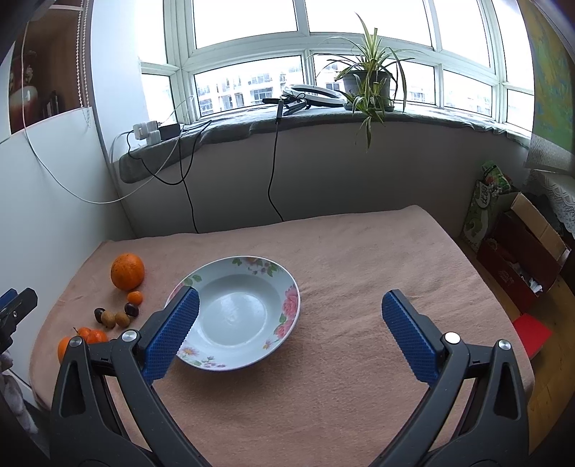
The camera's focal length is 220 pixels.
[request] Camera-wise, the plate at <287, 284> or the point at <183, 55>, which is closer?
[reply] The plate at <287, 284>
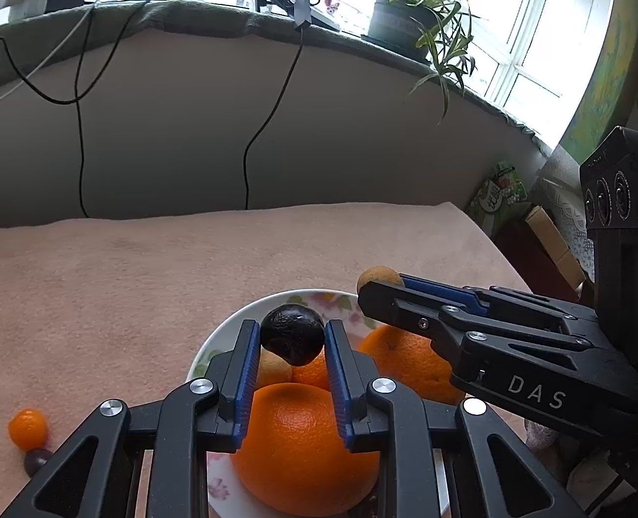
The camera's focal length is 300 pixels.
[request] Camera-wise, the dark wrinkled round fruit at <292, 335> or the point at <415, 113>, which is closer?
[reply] The dark wrinkled round fruit at <292, 335>
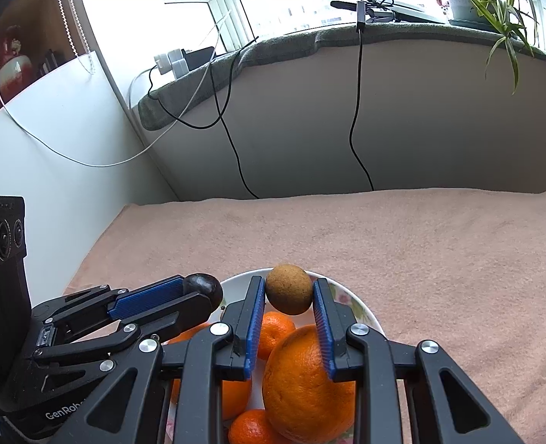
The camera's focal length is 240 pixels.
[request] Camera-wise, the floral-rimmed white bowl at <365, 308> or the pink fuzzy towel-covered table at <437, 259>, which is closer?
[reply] The floral-rimmed white bowl
